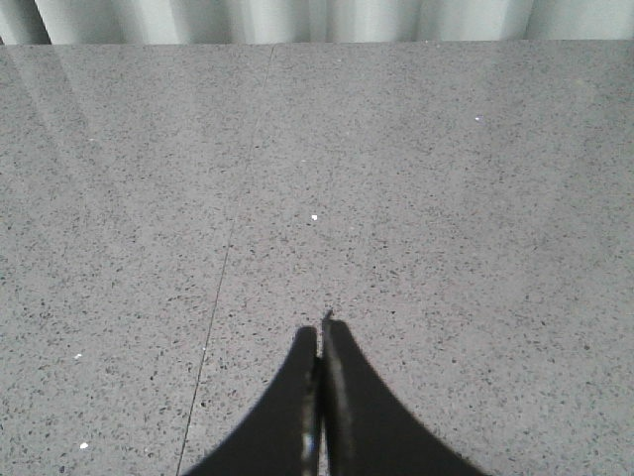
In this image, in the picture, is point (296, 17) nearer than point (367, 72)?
No

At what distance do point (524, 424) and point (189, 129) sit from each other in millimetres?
372

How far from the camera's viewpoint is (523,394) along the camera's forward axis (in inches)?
11.10

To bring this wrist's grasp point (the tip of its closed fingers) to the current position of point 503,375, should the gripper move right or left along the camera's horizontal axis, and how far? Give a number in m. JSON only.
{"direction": "right", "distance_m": 0.109}

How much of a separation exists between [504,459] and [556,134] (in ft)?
1.019

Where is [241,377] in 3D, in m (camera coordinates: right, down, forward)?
(-0.043, 0.090, 0.293)

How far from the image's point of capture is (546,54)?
0.561 m

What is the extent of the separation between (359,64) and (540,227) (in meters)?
0.286

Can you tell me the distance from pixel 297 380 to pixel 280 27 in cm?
57.2

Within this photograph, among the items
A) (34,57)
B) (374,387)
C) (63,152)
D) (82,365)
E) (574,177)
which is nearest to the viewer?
(374,387)

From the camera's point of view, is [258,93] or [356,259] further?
[258,93]

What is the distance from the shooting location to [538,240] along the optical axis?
363 millimetres

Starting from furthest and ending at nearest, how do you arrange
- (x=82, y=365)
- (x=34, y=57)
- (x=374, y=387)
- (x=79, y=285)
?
1. (x=34, y=57)
2. (x=79, y=285)
3. (x=82, y=365)
4. (x=374, y=387)

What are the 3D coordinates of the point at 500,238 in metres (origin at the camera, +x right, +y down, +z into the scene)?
(0.139, 0.009, 0.365)

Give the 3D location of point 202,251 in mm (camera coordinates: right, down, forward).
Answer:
(-83, 19, 364)

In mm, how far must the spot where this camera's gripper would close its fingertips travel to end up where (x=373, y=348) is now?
196

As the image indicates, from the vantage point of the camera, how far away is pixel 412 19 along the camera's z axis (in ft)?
1.945

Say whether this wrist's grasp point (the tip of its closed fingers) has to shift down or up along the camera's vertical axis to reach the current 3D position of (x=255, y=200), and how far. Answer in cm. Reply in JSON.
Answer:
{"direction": "up", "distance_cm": 5.3}

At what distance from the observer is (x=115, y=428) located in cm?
27.4

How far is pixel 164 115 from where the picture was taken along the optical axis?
1.614 ft

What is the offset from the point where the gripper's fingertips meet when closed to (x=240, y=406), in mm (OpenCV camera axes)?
(-45, 71, 164)

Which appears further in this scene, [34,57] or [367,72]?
[34,57]

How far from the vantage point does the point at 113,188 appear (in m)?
0.415

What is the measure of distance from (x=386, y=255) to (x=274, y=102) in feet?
0.755

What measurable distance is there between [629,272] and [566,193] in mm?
82

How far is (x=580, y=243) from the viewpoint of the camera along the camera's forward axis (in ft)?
1.183

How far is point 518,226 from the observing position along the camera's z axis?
0.373 metres
